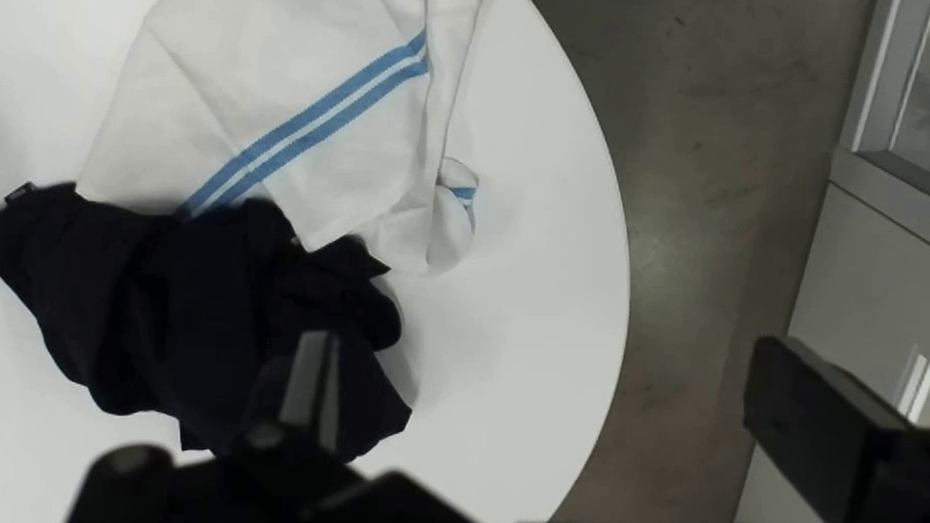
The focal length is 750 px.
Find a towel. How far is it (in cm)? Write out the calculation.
Position in the image: (285, 102)
Edge pixels: (121, 75), (457, 90)
Size in pixels = √((457 − 121)² + (90 − 75)²) = 336 px
Physical size ≈ 23.0 cm
Distance = focal length × physical size ÷ size in pixels = 750 × 23.0 ÷ 336 = 51.3 cm
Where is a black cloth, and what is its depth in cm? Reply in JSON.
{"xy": [171, 302], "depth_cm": 53.9}
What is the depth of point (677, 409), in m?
1.436
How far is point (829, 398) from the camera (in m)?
0.133
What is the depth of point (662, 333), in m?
1.352
